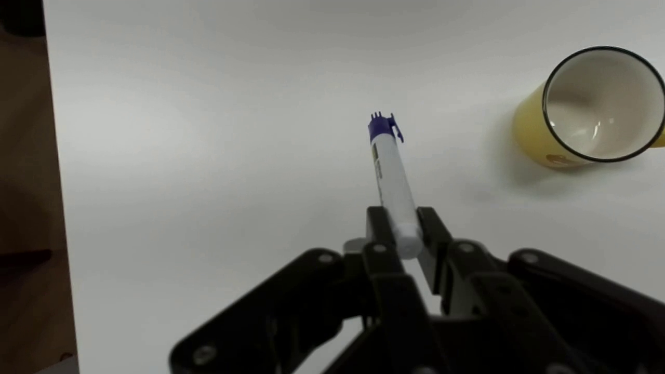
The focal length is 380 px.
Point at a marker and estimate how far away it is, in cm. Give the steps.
Pixel: (396, 196)
Edges: (378, 188), (407, 182)
Size in the image = √((407 - 378)² + (188 - 182)²) = 30 px
Real size ≈ 1.4 cm
Distance = focal length × real size / size in the image = 380 × 1.4 / 30 = 17.7 cm
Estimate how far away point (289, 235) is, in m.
0.42
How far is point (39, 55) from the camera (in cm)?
127.1
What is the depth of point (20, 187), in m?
1.24
